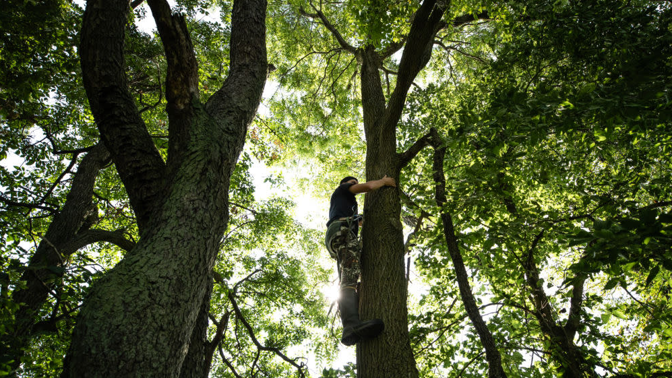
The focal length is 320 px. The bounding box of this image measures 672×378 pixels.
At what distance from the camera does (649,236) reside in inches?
57.6

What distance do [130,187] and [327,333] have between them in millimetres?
6739

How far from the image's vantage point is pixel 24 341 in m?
2.27

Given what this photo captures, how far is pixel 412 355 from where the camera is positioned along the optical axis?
264cm

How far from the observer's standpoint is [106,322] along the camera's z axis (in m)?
1.62

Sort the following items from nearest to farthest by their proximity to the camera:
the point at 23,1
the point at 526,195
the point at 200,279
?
the point at 200,279 → the point at 23,1 → the point at 526,195

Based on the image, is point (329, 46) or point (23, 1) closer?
point (23, 1)

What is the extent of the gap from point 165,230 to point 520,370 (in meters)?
3.56

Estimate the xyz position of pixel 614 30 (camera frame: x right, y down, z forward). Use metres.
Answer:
(2.78, -1.58, 3.04)

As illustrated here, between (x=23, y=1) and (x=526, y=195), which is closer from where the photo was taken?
(x=23, y=1)

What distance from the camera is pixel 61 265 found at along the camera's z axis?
100 inches

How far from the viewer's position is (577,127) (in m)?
2.45

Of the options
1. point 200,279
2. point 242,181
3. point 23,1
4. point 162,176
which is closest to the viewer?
point 200,279

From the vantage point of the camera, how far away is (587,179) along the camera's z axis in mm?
5315

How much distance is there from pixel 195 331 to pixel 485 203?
3.27 metres

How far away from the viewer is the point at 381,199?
3643mm

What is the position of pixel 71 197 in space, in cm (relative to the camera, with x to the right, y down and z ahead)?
(-461, 14, 605)

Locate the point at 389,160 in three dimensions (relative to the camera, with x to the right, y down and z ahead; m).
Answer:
(0.69, -0.36, 4.02)

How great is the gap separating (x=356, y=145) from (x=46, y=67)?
6455 millimetres

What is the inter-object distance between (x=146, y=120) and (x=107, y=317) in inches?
303

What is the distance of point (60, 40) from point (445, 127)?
19.7 feet

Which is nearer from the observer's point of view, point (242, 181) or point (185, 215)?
point (185, 215)

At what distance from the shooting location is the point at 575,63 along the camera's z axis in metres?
3.67
